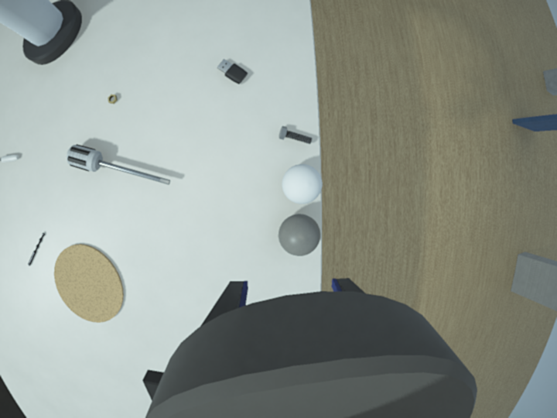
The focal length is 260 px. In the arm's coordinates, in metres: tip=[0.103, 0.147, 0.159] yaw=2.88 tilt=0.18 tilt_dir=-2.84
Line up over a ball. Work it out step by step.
Ball: pixel (299, 234)
Where the gripper would land: (259, 230)
Offset right in the image ≈ 0.032 m
Offset up in the image ≈ 0.003 m
Image right, in the arm's axes = (cos(yaw), sin(yaw)) = (cos(2.88), sin(2.88)) = (-0.966, 0.259)
Image up, in the arm's axes = (-sin(yaw), cos(yaw)) = (-0.259, -0.966)
Move = offset right × image right + offset up × image up = 0.032 × (-0.966, 0.259) + 0.003 × (-0.259, -0.966) = (-0.032, 0.005) m
Goal = tip + move = (0.103, 0.147) + (-0.032, 0.005) = (0.071, 0.152) m
Length of the move = √((-0.032)² + 0.005²) = 0.032 m
Lined up already (within 0.02 m)? 0.032 ≥ 0.02, so no
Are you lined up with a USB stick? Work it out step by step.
USB stick: pixel (232, 71)
Where the gripper would land: (259, 230)
Offset right in the image ≈ -0.029 m
Offset up in the image ≈ 0.168 m
Image right, in the arm's axes = (cos(yaw), sin(yaw)) = (cos(2.88), sin(2.88)) = (-0.966, 0.259)
Image up, in the arm's axes = (-sin(yaw), cos(yaw)) = (-0.259, -0.966)
Move = offset right × image right + offset up × image up = -0.029 × (-0.966, 0.259) + 0.168 × (-0.259, -0.966) = (-0.015, -0.170) m
Goal = tip + move = (0.103, 0.147) + (-0.015, -0.170) = (0.088, -0.023) m
Length of the move = √((-0.015)² + (-0.170)²) = 0.171 m
Lined up (within 0.02 m)? 0.171 ≥ 0.02, so no
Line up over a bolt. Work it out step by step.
Bolt: pixel (293, 135)
Where the gripper would land: (259, 230)
Offset right in the image ≈ 0.034 m
Offset up in the image ≈ 0.099 m
Image right, in the arm's axes = (cos(yaw), sin(yaw)) = (cos(2.88), sin(2.88)) = (-0.966, 0.259)
Image up, in the arm's axes = (-sin(yaw), cos(yaw)) = (-0.259, -0.966)
Move = offset right × image right + offset up × image up = 0.034 × (-0.966, 0.259) + 0.099 × (-0.259, -0.966) = (-0.058, -0.087) m
Goal = tip + move = (0.103, 0.147) + (-0.058, -0.087) = (0.045, 0.060) m
Length of the move = √((-0.058)² + (-0.087)²) = 0.105 m
Lined up already (within 0.02 m)? 0.105 ≥ 0.02, so no
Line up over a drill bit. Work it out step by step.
Drill bit: pixel (35, 251)
Where the gripper would land: (259, 230)
Offset right in the image ≈ -0.286 m
Offset up in the image ≈ -0.022 m
Image right, in the arm's axes = (cos(yaw), sin(yaw)) = (cos(2.88), sin(2.88)) = (-0.966, 0.259)
Image up, in the arm's axes = (-sin(yaw), cos(yaw)) = (-0.259, -0.966)
Move = offset right × image right + offset up × image up = -0.286 × (-0.966, 0.259) + (-0.022) × (-0.259, -0.966) = (0.282, -0.053) m
Goal = tip + move = (0.103, 0.147) + (0.282, -0.053) = (0.385, 0.094) m
Length of the move = √(0.282² + (-0.053)²) = 0.287 m
Lined up already (within 0.02 m)? 0.287 ≥ 0.02, so no
